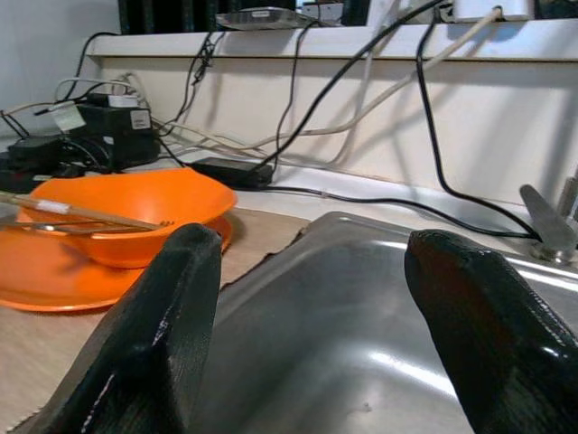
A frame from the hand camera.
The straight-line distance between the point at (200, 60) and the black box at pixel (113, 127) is 19.7 centimeters.
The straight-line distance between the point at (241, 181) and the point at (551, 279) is 41.9 centimeters.
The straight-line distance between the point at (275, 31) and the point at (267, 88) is 8.7 centimeters.
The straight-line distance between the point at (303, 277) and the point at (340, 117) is 25.5 centimeters.
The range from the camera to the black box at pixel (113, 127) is 64.4 centimeters.
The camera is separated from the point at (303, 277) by 38.3 centimeters.
